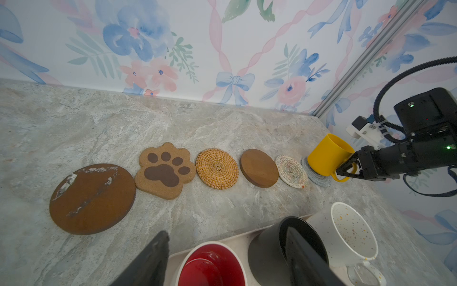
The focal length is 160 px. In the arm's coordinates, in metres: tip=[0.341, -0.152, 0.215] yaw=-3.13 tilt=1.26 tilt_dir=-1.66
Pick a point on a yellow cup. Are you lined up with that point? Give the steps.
Yellow cup: pixel (328, 156)
Where the gripper would land, going straight down: (178, 285)
Error right in the image ≈ 0.342 m
Error up in the image ≈ 0.256 m
Image right, in the arm's axes = (cos(yaw), sin(yaw)) = (cos(-3.13), sin(-3.13)) = (-1.000, -0.012)
Image up, in the arm's axes = (-sin(yaw), cos(yaw)) = (0.012, -1.000)
Move = error right × image right + error up × image up = 0.342 × (-1.000, -0.012) + 0.256 × (0.012, -1.000) = (-0.339, -0.260) m
Target = tip + move = (0.341, -0.152) + (-0.339, -0.260) = (0.002, -0.412) m
Distance to move = √((-0.339)² + (-0.260)²) = 0.427 m
Lined up (within 0.02 m)? 0.427 ≥ 0.02, so no
